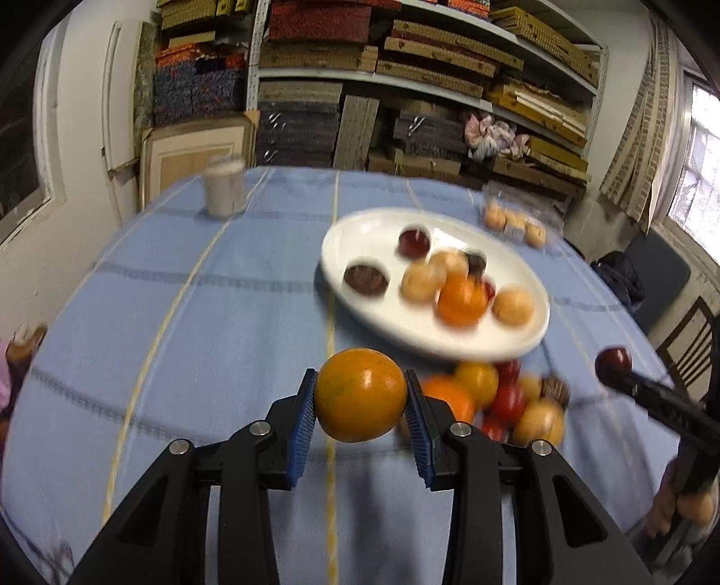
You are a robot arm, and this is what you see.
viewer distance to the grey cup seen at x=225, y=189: 336 mm
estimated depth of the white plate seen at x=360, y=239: 330 mm
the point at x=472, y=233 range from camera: 366 mm
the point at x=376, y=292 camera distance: 255 mm
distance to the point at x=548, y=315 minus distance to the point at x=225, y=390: 59 mm
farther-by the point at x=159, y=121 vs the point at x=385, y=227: 576 mm
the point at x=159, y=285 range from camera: 243 mm
